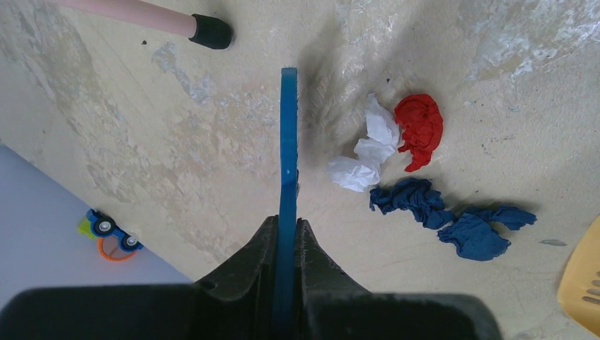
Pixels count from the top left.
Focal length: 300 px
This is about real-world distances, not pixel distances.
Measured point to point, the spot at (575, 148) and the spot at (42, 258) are 65.0 centimeters apart.
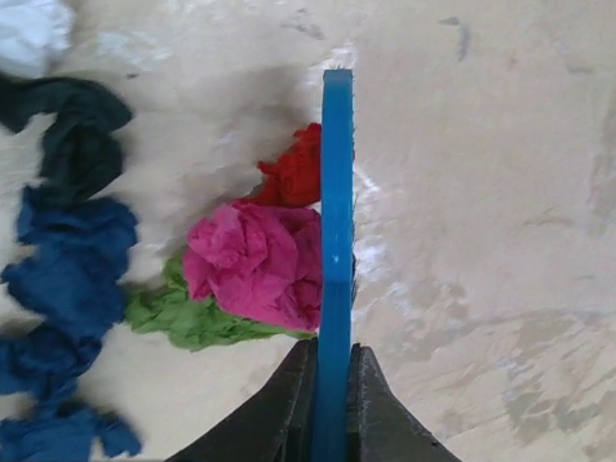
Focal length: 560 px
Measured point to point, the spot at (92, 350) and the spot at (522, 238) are 21.6 centimeters apart.
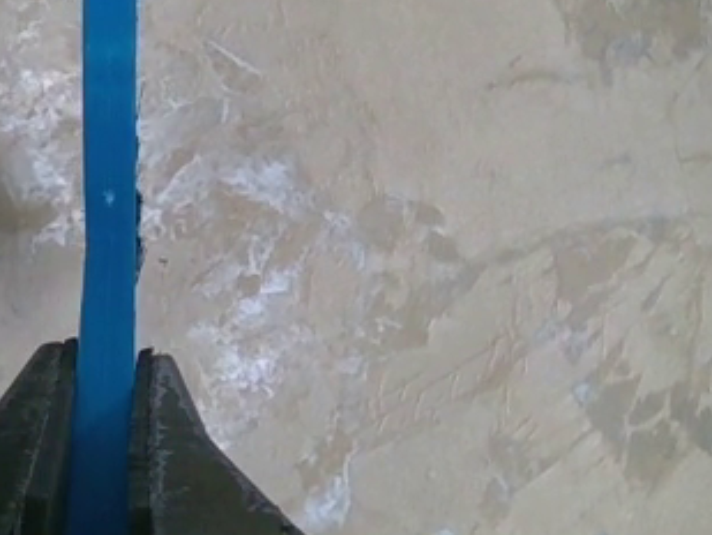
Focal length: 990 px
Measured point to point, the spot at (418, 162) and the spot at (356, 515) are 11.5 centimeters apart.
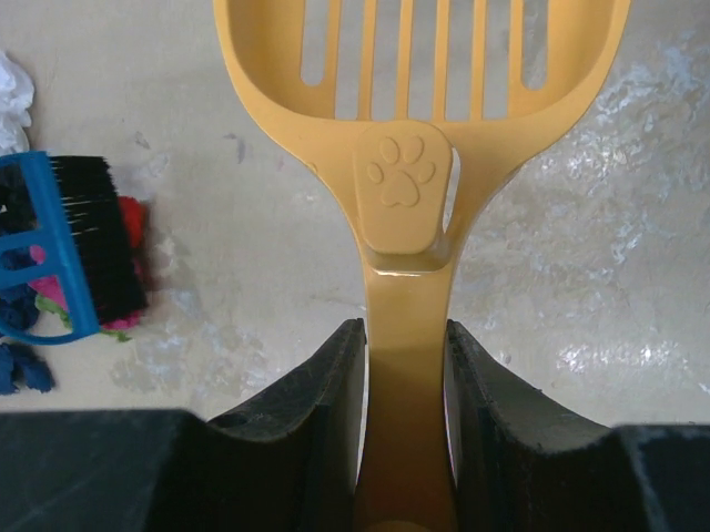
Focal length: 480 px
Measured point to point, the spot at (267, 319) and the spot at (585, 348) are 19.7 centimeters apart.
